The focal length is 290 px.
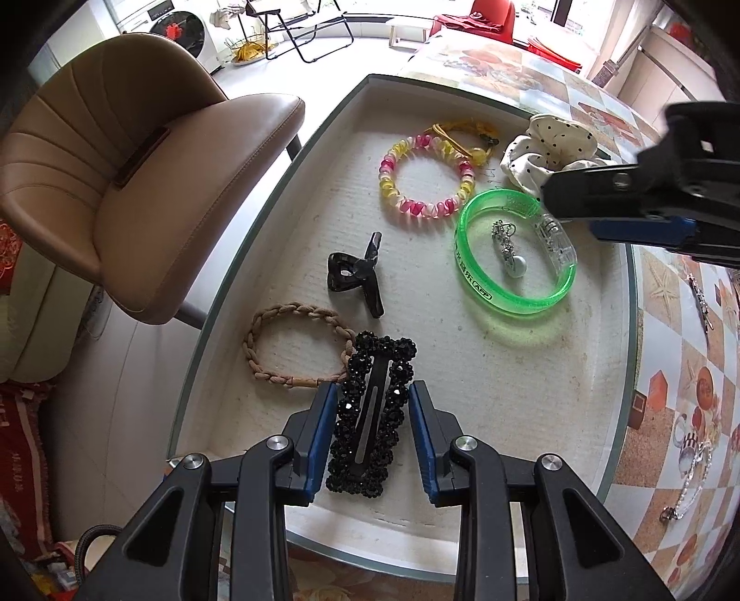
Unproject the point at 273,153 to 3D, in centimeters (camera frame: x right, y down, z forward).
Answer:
(-16.9, -27.3, 40.2)

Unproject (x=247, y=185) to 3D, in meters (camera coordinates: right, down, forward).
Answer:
(-0.198, -0.205, 0.384)

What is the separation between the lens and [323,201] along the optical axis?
16.7cm

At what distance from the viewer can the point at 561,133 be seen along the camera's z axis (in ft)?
0.448

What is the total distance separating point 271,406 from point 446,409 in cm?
8.9

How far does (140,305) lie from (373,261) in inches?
14.42

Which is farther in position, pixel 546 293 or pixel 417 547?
pixel 546 293

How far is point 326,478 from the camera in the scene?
0.408 ft

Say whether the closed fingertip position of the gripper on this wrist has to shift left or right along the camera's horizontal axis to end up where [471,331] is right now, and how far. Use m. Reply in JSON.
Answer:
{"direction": "right", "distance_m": 0.051}

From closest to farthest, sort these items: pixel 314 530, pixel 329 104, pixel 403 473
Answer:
pixel 314 530 < pixel 403 473 < pixel 329 104

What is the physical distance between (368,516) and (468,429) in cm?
6.8

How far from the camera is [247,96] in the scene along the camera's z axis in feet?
1.365

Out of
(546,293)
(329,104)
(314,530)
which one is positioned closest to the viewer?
(314,530)

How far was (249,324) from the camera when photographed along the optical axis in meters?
0.144

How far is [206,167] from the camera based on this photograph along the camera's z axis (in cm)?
35.4

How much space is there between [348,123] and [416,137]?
0.050m

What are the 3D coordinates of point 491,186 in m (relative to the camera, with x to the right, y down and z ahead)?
(0.079, -0.088, 0.167)

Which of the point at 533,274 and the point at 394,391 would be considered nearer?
the point at 394,391

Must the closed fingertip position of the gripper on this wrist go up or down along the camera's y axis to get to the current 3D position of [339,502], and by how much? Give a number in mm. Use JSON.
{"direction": "down", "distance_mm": 60}

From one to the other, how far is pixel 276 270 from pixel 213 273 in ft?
2.614

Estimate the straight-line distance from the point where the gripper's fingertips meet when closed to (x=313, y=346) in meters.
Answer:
0.038

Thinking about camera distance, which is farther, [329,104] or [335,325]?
[329,104]

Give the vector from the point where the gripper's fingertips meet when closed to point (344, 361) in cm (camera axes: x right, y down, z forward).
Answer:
(-1.4, -1.3, 0.7)

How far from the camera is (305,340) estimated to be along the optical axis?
14.4cm

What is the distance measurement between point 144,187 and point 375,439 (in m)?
0.568

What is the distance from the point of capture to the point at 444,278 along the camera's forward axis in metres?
0.150

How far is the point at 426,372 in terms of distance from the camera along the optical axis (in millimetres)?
137
